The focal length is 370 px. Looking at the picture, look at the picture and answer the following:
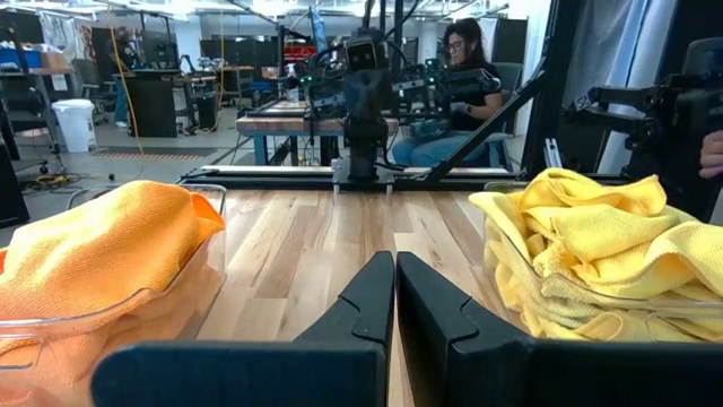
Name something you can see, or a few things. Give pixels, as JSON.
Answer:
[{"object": "orange towels", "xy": [97, 254]}, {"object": "seated person", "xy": [461, 120]}]

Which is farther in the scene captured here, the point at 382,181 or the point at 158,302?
the point at 382,181

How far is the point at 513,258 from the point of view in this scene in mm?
376

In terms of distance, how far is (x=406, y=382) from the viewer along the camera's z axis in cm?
30.3

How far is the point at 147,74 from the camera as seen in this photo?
415.5 centimetres

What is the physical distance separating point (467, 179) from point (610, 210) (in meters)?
0.48

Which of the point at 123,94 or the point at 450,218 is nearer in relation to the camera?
the point at 450,218

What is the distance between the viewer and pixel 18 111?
126.11 inches

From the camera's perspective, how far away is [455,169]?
818 mm

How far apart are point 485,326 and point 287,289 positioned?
384 mm

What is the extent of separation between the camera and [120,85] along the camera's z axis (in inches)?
163.36

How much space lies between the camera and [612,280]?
0.27 metres

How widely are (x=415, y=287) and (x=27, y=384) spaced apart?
0.921ft

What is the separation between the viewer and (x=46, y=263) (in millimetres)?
247

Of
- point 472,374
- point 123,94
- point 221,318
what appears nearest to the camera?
point 472,374

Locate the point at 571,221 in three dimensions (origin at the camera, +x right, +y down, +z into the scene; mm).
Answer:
(176, 12, 310)

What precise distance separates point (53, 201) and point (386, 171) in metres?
3.20

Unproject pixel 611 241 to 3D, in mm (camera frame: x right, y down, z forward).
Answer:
(202, 28, 296)
